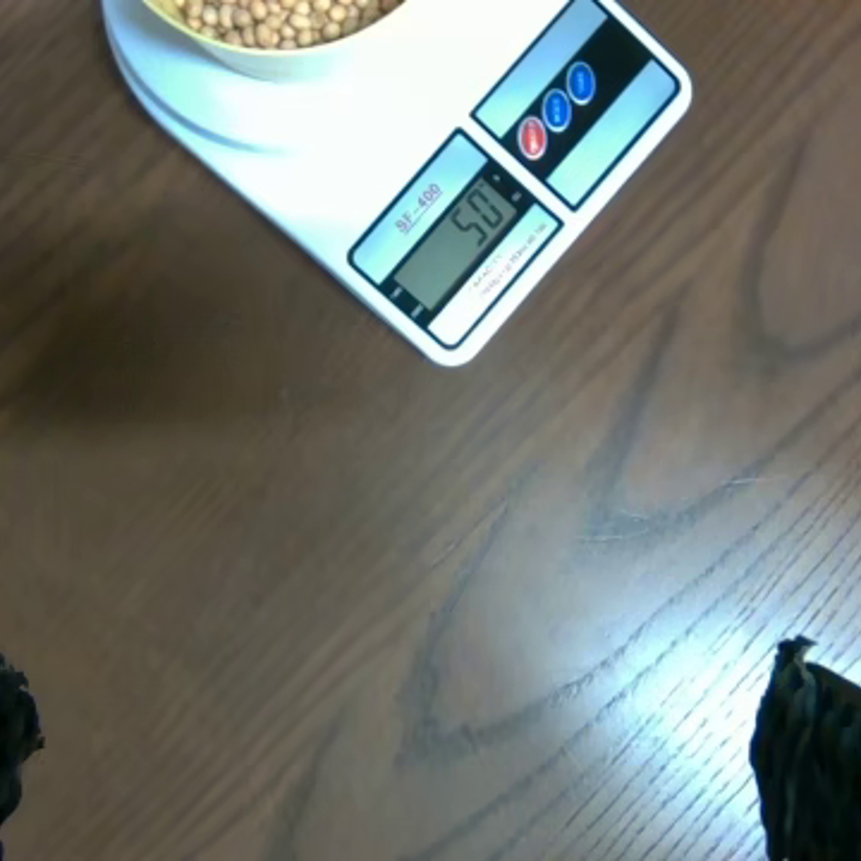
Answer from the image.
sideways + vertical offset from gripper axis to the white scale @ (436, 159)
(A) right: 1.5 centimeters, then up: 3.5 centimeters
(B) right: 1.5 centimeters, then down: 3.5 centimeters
(A)
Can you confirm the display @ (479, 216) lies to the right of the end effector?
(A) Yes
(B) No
(A)
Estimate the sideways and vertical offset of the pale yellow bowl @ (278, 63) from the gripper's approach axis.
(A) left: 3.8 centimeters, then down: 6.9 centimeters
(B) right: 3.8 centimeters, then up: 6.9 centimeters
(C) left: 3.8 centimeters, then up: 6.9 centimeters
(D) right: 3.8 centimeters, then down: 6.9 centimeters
(C)
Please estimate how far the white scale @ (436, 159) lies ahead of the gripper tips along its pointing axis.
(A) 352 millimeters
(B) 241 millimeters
(B)
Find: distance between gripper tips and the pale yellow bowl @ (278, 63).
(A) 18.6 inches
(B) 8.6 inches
(B)
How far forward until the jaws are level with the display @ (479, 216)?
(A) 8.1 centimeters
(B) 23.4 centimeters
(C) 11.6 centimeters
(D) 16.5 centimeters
(B)
